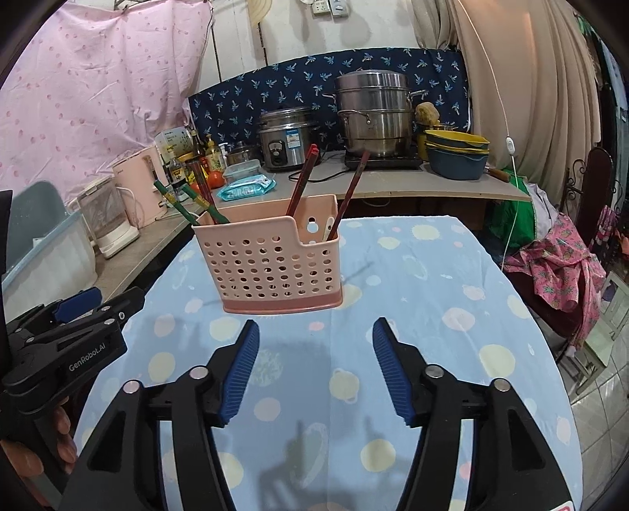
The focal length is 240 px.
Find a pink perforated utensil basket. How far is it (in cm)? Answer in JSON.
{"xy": [269, 261], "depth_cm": 30.0}
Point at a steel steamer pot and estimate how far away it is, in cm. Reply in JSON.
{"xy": [374, 102], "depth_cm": 66.3}
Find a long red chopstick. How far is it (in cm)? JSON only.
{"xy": [365, 155], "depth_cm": 28.8}
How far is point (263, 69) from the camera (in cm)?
88.7
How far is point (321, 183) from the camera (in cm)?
74.8
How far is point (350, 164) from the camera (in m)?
0.800
